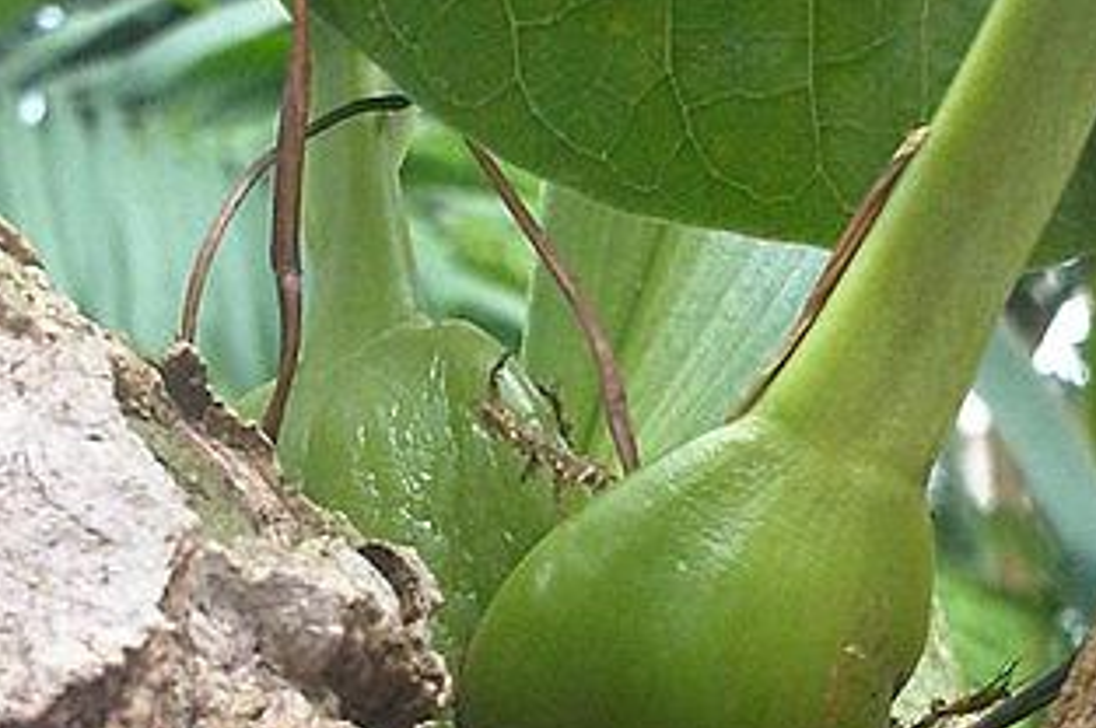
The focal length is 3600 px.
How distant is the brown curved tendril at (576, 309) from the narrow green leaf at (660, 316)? about 75 millimetres
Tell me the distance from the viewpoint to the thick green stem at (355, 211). about 434 millimetres
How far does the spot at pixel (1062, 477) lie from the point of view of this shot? about 677 millimetres
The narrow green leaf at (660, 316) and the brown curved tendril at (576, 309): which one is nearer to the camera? the brown curved tendril
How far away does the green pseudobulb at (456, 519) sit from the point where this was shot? about 406 millimetres
